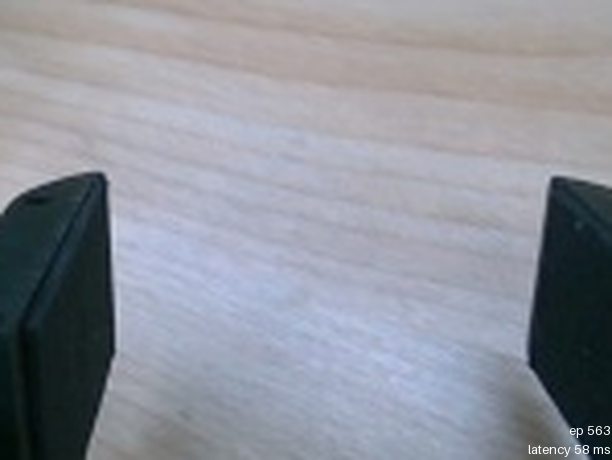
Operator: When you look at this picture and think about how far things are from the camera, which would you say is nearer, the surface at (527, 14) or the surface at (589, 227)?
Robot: The surface at (589, 227)
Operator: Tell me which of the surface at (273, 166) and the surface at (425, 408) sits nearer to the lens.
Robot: The surface at (425, 408)
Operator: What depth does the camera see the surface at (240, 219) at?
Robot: Approx. 13.3 cm
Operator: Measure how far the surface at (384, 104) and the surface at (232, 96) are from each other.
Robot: Approx. 2.5 cm
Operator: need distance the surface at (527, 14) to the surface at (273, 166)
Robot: Approx. 5.2 cm
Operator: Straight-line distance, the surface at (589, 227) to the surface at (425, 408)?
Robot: Approx. 3.8 cm
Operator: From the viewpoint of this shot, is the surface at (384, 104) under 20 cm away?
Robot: Yes
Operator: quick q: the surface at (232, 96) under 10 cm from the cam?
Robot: No
